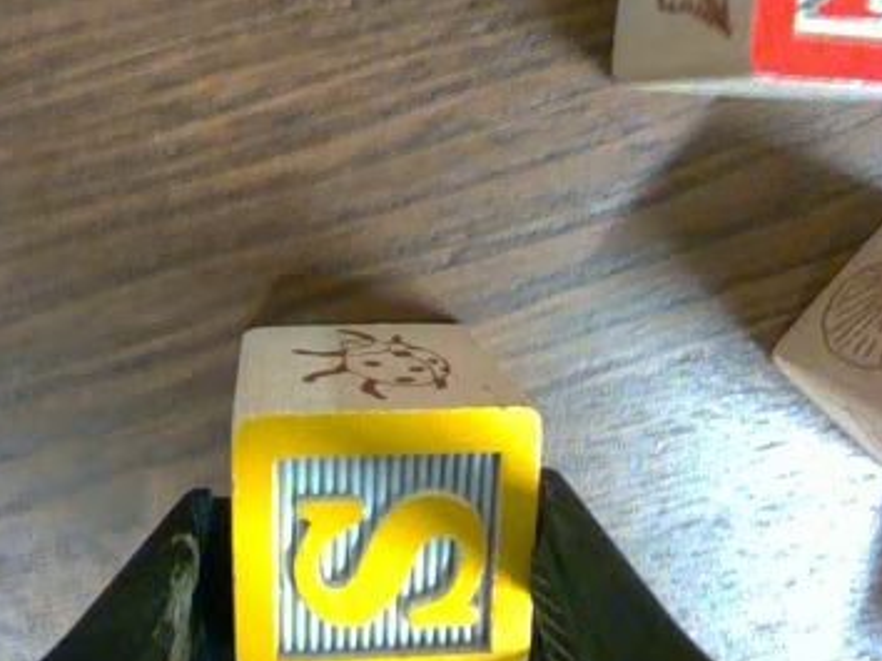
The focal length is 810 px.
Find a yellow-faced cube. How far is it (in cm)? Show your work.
Position in the image: (387, 427)
Endpoints: (235, 508), (534, 508)
Span in pixels = 534 − 235 = 299 px
Actual span ≈ 2.9 cm
Depth = focal length × actual span ÷ span in pixels = 810 × 2.9 ÷ 299 = 7.9 cm
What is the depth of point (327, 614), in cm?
7.9
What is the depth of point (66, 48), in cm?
10.0
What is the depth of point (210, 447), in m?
0.110
